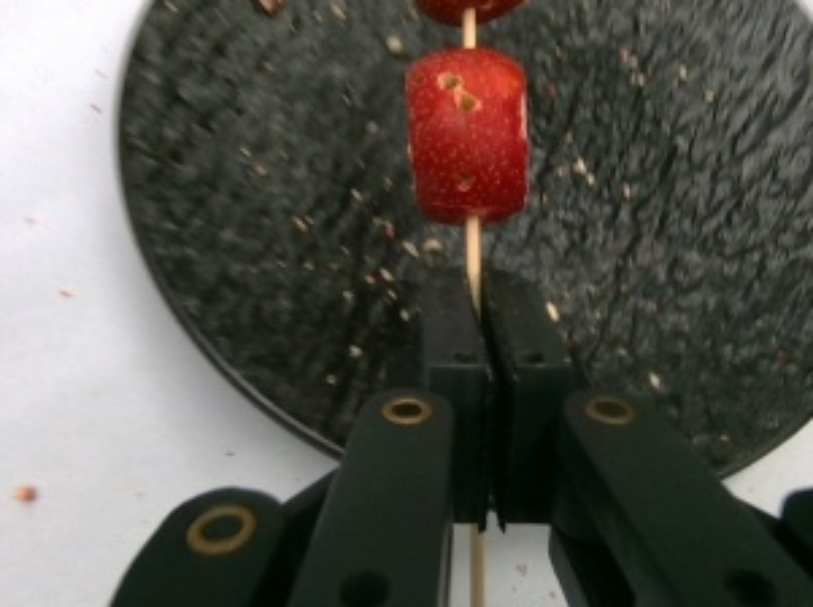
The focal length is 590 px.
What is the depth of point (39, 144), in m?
0.161
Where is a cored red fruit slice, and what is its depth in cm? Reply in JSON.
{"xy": [463, 82], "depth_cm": 9.0}
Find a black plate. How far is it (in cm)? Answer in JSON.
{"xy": [698, 236], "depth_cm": 16.3}
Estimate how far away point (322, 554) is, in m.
0.051
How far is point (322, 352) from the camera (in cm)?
13.1
